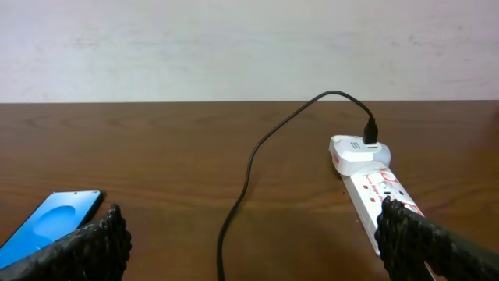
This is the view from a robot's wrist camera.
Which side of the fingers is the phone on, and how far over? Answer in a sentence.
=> The side offset from the fingertips to the phone works out to 22.9 cm to the left.
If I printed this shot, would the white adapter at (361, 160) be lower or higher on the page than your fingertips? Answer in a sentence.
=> In the shot, the white adapter at (361, 160) appears higher than the fingertips.
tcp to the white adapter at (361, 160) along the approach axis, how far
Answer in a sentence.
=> For the fingertips to be even with the white adapter at (361, 160), the arm must advance 20.9 cm.
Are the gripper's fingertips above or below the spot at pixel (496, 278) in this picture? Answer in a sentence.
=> The gripper's fingertips appear above the spot at pixel (496, 278) in the picture.
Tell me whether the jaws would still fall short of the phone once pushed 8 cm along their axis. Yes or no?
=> Yes
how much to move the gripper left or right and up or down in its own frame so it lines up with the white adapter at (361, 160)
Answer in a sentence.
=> The sideways and vertical offset from the gripper's axis to the white adapter at (361, 160) is 14.3 cm to the right and 8.6 cm down.
